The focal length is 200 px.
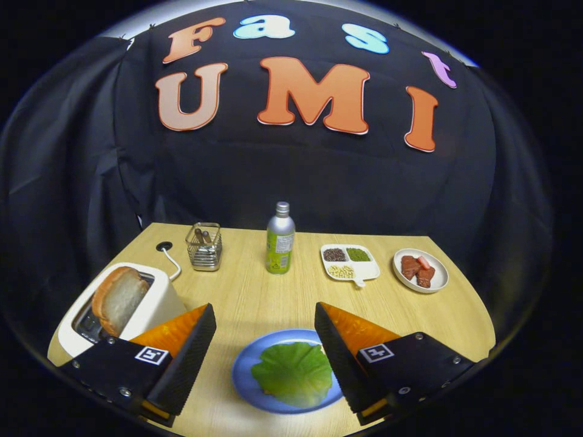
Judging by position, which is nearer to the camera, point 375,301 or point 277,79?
point 375,301

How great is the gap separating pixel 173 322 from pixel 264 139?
65.1 centimetres

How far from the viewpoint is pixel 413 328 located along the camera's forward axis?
1.043 feet

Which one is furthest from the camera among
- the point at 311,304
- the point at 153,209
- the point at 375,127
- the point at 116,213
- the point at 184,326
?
the point at 153,209

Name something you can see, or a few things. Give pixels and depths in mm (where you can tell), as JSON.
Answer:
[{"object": "small plate", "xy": [439, 279]}, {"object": "bread slice", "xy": [118, 299], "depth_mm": 124}, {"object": "blue plate", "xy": [243, 370], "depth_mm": 213}, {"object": "toaster", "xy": [158, 306], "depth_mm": 169}, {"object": "bottle", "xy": [280, 238], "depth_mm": 434}, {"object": "desk", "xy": [248, 297], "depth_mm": 395}]

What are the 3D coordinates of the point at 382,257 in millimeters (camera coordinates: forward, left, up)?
(586, -299, -140)

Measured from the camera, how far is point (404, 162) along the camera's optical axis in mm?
630

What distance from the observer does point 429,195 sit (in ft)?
2.25

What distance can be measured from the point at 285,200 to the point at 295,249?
0.23m

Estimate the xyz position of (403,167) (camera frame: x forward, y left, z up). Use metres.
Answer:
(0.640, -0.425, 0.221)

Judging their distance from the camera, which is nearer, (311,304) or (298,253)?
(311,304)

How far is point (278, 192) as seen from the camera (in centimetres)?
71.4

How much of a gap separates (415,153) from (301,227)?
56.8cm

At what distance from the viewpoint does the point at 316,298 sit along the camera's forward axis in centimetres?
41.4

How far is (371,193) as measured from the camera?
0.70 metres

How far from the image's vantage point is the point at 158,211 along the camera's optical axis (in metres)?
0.82

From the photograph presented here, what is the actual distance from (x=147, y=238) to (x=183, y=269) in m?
0.26

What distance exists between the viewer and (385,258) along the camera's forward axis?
58.1 centimetres
